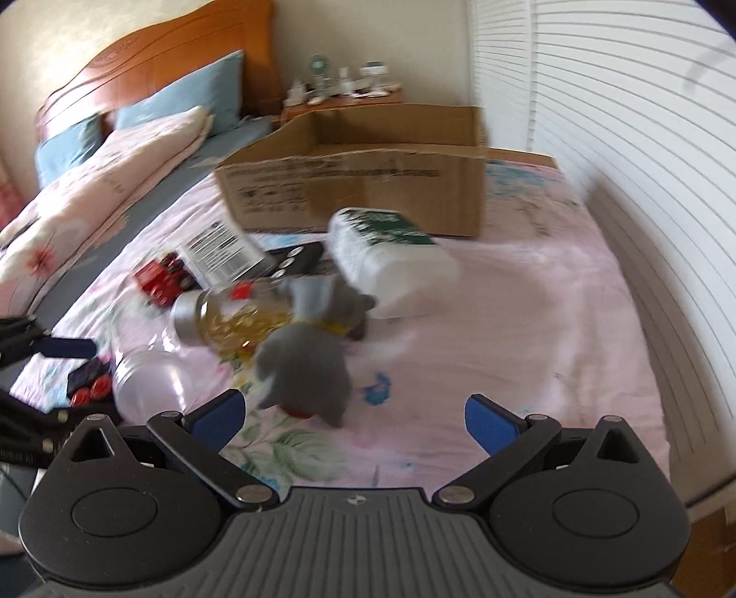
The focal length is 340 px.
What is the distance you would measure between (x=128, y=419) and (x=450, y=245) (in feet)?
0.887

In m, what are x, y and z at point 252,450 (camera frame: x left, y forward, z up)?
(0.056, 0.172, -0.073)

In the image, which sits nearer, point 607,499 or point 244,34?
point 607,499

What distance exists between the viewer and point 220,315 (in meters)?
0.196

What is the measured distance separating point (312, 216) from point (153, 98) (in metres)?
1.406

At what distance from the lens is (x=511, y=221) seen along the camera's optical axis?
0.968 ft

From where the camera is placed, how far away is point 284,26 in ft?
3.534

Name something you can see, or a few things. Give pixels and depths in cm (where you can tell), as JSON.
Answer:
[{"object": "grey soft toy", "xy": [304, 368]}, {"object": "white bottle", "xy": [392, 272], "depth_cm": 19.2}]

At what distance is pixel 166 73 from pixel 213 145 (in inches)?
25.69

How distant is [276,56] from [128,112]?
0.730 metres

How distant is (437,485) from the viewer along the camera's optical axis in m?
0.145

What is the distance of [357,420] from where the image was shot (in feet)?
0.588

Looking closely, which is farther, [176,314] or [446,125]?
[446,125]

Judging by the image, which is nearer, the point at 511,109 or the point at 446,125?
the point at 446,125

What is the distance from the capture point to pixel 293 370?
0.498 ft

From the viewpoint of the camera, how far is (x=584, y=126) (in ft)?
1.379

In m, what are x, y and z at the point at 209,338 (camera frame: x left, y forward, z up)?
(0.090, 0.199, -0.014)

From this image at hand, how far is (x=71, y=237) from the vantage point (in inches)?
22.07
